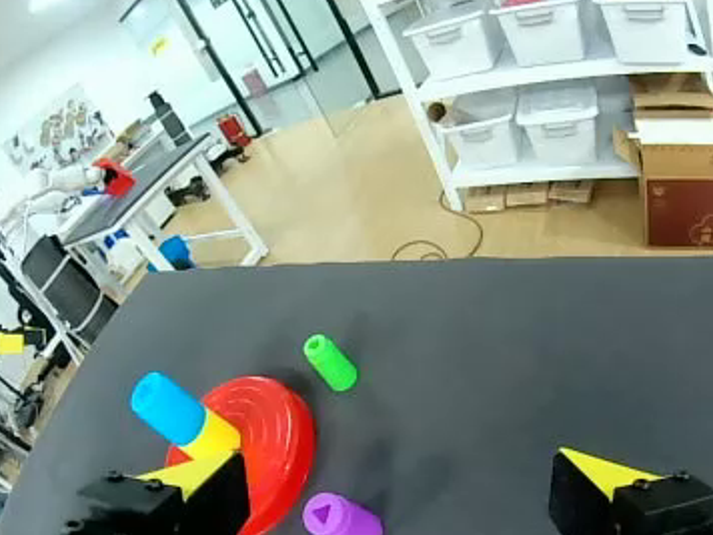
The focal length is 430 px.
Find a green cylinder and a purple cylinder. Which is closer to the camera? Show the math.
Green cylinder: pixel (323, 353), depth ≈ 35.1 cm
Purple cylinder: pixel (337, 521), depth ≈ 23.8 cm
Comparison: 23.8 < 35.1
Answer: purple cylinder
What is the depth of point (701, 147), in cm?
98.8
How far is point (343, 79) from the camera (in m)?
3.58
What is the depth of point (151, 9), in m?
3.10
